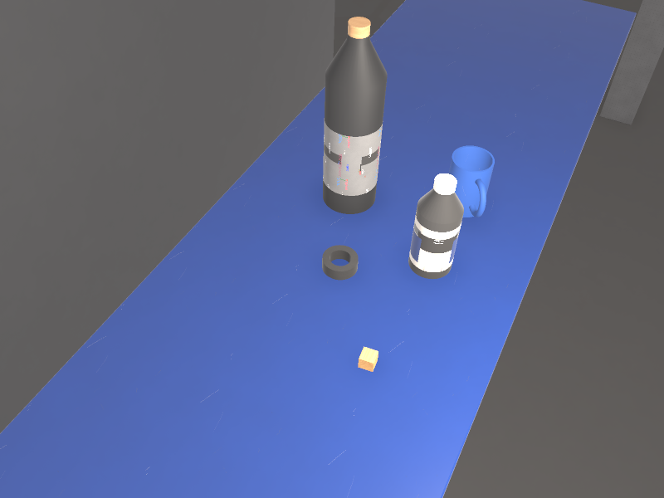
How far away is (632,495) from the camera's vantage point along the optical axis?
176.1 cm

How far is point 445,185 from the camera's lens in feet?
2.972

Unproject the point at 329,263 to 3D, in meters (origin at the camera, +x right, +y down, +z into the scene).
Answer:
(-0.004, 0.021, 0.999)

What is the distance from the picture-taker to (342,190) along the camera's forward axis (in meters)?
1.067

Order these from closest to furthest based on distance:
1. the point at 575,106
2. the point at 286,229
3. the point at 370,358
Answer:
the point at 370,358
the point at 286,229
the point at 575,106

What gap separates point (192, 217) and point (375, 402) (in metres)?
0.933

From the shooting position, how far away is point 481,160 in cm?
108.8

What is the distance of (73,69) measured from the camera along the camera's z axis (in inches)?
44.45

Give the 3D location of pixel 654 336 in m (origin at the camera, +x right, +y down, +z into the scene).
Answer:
(1.008, 0.274, 2.121)

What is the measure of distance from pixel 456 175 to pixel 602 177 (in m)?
1.824

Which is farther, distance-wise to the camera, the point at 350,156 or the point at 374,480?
the point at 350,156

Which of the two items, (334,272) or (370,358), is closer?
(370,358)

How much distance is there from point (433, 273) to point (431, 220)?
10.4cm

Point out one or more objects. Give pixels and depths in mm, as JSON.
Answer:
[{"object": "mug", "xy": [472, 181], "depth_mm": 1048}, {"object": "bottle", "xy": [353, 122], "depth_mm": 971}]

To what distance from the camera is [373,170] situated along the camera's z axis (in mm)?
1057

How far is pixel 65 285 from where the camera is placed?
130.6 centimetres

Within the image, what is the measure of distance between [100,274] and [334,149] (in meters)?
0.642

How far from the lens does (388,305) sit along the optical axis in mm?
972
